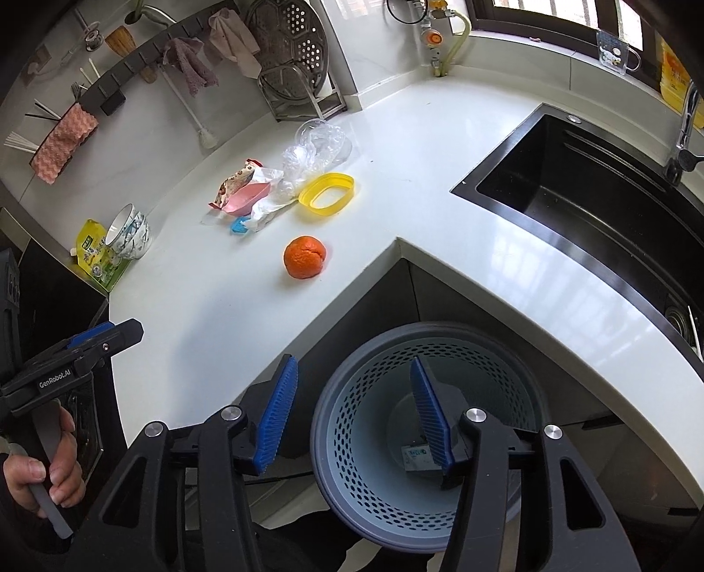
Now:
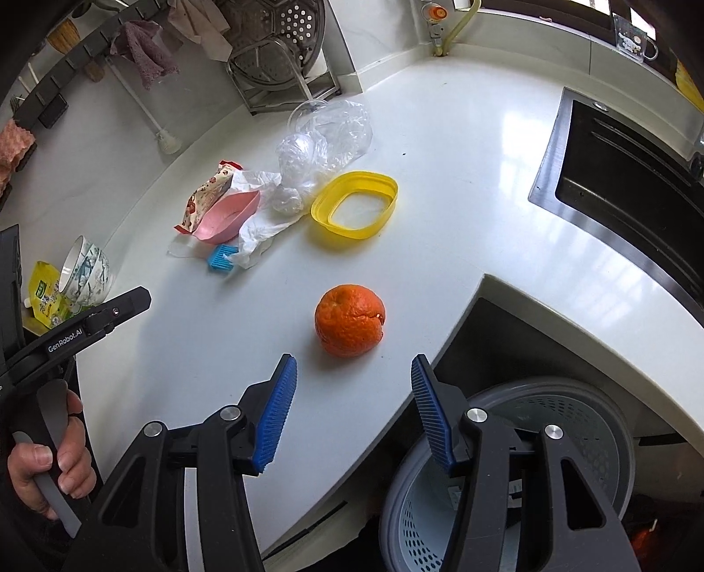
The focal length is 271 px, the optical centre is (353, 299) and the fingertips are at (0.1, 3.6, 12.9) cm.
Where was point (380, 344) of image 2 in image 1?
[321, 273]
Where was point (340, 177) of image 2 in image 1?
[322, 177]
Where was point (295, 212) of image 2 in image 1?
[290, 197]
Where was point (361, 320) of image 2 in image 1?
[306, 252]
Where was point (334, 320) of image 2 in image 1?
[291, 251]
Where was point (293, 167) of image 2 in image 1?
[290, 168]
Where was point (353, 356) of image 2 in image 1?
[302, 277]
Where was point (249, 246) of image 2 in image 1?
[257, 216]
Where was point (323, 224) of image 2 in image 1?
[305, 205]
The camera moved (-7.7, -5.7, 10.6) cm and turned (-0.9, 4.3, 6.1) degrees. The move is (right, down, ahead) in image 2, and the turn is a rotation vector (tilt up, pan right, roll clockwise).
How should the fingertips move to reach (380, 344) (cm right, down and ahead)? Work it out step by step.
Match in image 1: (321, 273)
Lens distortion: small
Without the rotation = (321, 273) rotated by (0.9, -4.3, -6.1) degrees = (297, 273)
Disparity in x = 297 - 380 = -83 px
Pixels from centre = 297 - 353 = -56 px
Depth = (focal length * move right - pixels from centre * move ahead) / disparity = (271 * (-7.7) - (-56) * 10.6) / (-83) = (-2086.7 - (-593.6)) / (-83) = -1493.1 / (-83) = 18.0 cm
Right of the camera = (x - centre x) * depth / focal length = (380 - 353) * 18.0 / 271 = 1.8 cm
Down from the camera = (y - centre y) * depth / focal length = (344 - 299) * 18.0 / 271 = 3.0 cm
From the fingertips = (right, down, depth) - fingertips = (1.8, 3.0, 18.0) - (0.1, 3.6, 12.9) = (1.7, -0.6, 5.1) cm
Would closing now pinch that exact spot? no
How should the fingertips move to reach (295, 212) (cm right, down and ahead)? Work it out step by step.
Match in image 1: (290, 197)
Lens distortion: too large to triangulate
Depth by eye: about 23.9 cm
Right of the camera: about -5.4 cm
Down from the camera: about -8.2 cm
From the fingertips = (right, down, depth) - fingertips = (-5.4, -8.2, 23.9) - (0.1, 3.6, 12.9) = (-5.5, -11.8, 11.0) cm
Would closing now pinch that exact spot? no
